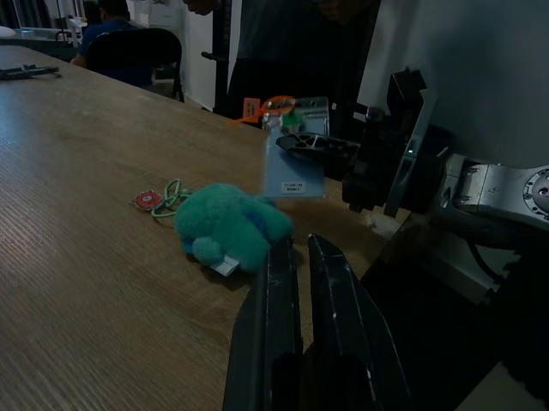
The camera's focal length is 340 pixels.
I want to know how far the pale blue card at pixel (293, 167) is from the camera. Reply in plain English.
The z-distance from the camera to the pale blue card at pixel (293, 167) is 31.1 cm.
How far does the camera sit from pixel (159, 291)? Reply in plain English.
The camera sees pixel (159, 291) at a depth of 24.7 cm.
By what amount is pixel (167, 116) deeper than pixel (183, 309)? Reply in plain English.
The front-to-back separation from pixel (183, 309) back to pixel (167, 116) is 34.7 cm.
Roughly how far is the pale blue card at pixel (293, 167) from pixel (167, 116) in the actual scene? Reply in plain English.
The distance of the pale blue card at pixel (293, 167) from pixel (167, 116) is about 35.9 cm.
What's the as-the-crow-flies distance from pixel (203, 247) to pixel (35, 217)? Reply in plain English.
distance from pixel (203, 247) to pixel (35, 217) is roughly 16.4 cm
how far away is pixel (35, 217) from the camera in this shot
Reply in plain English.
The image puts pixel (35, 217) at a depth of 30.3 cm.
